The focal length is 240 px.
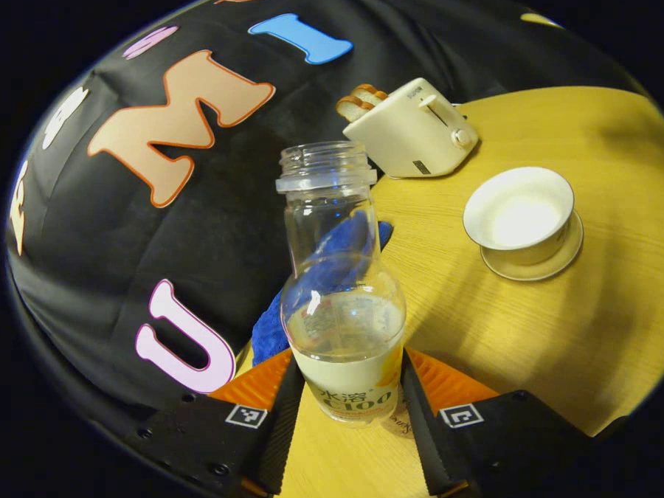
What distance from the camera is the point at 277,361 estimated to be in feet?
0.383

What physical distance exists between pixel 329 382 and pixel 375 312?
48 millimetres

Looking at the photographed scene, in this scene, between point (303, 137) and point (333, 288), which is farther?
point (303, 137)

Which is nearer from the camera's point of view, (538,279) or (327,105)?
(538,279)

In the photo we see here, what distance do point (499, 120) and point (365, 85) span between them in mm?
257

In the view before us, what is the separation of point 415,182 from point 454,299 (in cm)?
27.5

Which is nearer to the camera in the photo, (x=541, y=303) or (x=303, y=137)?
(x=541, y=303)

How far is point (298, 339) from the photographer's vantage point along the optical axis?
97 mm

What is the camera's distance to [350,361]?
0.089m

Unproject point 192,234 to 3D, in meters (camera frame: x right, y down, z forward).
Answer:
(-0.278, -0.034, 0.410)

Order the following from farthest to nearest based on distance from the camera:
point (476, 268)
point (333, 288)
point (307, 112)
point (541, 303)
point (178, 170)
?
1. point (307, 112)
2. point (178, 170)
3. point (476, 268)
4. point (541, 303)
5. point (333, 288)

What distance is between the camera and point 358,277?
8.9 cm

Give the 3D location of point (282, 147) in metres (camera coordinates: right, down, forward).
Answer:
(-0.102, -0.227, 0.423)

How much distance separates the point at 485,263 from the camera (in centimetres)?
16.6

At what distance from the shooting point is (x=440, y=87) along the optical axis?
0.392 m

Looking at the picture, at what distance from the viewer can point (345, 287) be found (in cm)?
8.9

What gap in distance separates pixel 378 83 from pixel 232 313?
0.680 meters

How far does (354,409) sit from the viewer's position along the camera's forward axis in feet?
0.333

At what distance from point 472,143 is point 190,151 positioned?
48.6 centimetres

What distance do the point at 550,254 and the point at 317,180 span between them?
0.530ft

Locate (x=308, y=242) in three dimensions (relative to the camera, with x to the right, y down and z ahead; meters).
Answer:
(-0.009, -0.003, 0.089)

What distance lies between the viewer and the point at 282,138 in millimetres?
417

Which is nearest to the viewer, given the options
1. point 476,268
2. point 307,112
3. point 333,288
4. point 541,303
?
point 333,288
